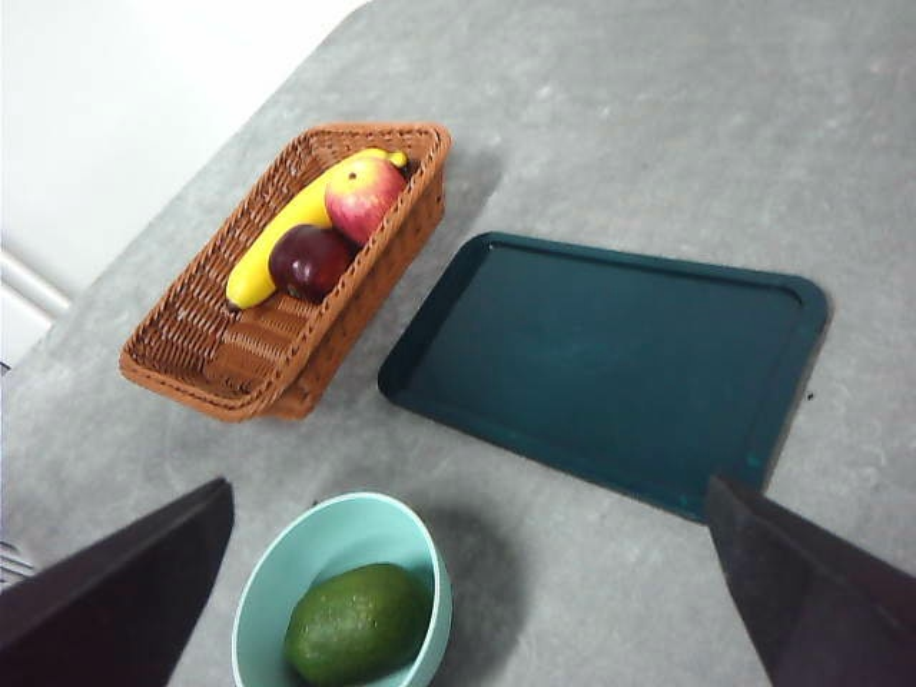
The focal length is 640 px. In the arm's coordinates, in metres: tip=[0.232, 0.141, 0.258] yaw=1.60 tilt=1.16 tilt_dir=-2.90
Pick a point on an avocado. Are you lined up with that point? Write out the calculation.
Avocado: at (357, 621)
Going straight down, the gripper lands: below the image
Offset right in the image ≈ -0.146 m
Offset up in the image ≈ 0.053 m
Image right, in the arm's axes = (cos(yaw), sin(yaw)) = (cos(1.60), sin(1.60)) = (-0.029, 1.000)
Image up, in the arm's axes = (-sin(yaw), cos(yaw)) = (-1.000, -0.029)
Move = offset right * image right + offset up * image up = -0.146 * (-0.029, 1.000) + 0.053 * (-1.000, -0.029) = (-0.049, -0.148) m
New position = tip + move = (0.232, 0.141) + (-0.049, -0.148) = (0.183, -0.007) m
Distance to move = sqrt((-0.049)^2 + (-0.148)^2) = 0.156 m
Lined up (within 0.02 m)? 0.156 >= 0.02, so no
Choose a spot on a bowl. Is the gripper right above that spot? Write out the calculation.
Bowl: at (271, 573)
Going straight down, the gripper lands: below the image
Offset right in the image ≈ -0.206 m
Offset up in the image ≈ 0.087 m
Image right, in the arm's axes = (cos(yaw), sin(yaw)) = (cos(1.60), sin(1.60)) = (-0.029, 1.000)
Image up, in the arm's axes = (-sin(yaw), cos(yaw)) = (-1.000, -0.029)
Move = offset right * image right + offset up * image up = -0.206 * (-0.029, 1.000) + 0.087 * (-1.000, -0.029) = (-0.081, -0.209) m
New position = tip + move = (0.232, 0.141) + (-0.081, -0.209) = (0.151, -0.068) m
Distance to move = sqrt((-0.081)^2 + (-0.209)^2) = 0.224 m
Lined up (within 0.02 m)? 0.224 >= 0.02, so no
